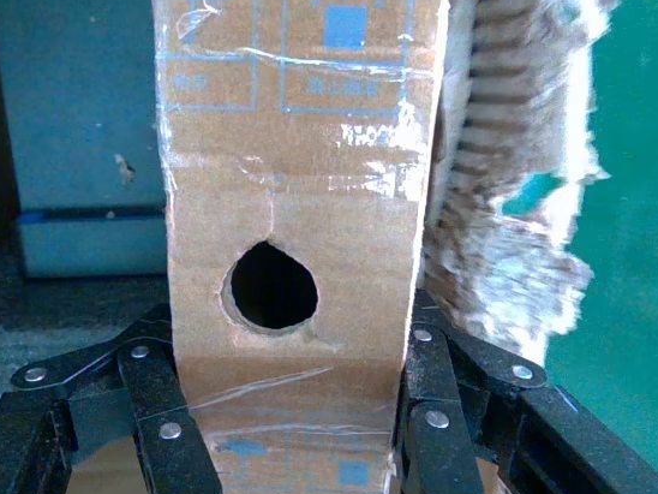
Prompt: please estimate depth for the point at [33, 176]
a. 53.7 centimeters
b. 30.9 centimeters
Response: b

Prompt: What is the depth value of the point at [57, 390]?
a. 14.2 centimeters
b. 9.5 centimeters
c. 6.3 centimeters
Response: b

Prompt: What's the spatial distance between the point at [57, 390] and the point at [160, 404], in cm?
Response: 2.1 centimeters.

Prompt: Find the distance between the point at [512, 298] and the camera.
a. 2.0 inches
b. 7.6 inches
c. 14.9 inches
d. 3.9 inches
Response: b

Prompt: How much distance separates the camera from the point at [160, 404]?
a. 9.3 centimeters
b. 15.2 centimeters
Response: a

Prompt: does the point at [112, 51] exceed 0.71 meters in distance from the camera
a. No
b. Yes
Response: a

